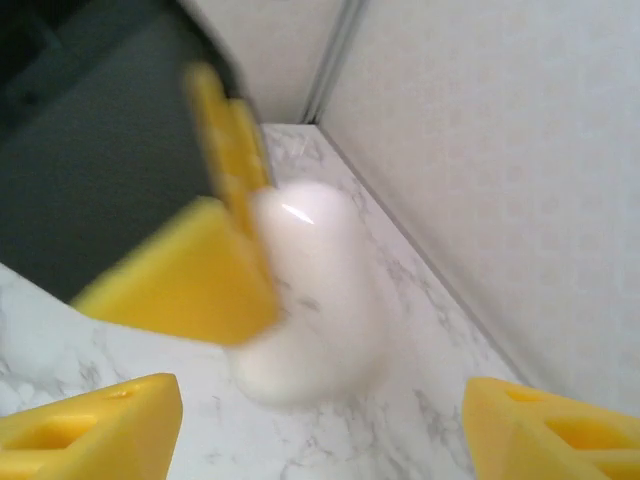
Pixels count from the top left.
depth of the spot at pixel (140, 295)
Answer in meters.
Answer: Somewhere near 0.074 meters.
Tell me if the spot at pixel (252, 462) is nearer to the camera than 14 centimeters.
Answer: no
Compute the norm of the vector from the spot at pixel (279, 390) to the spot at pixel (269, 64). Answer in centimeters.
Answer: That's roughly 76.0 centimeters.
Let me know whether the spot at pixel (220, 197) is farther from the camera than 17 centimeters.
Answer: no
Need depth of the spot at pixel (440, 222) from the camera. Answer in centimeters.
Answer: Estimated at 65.9 centimeters.
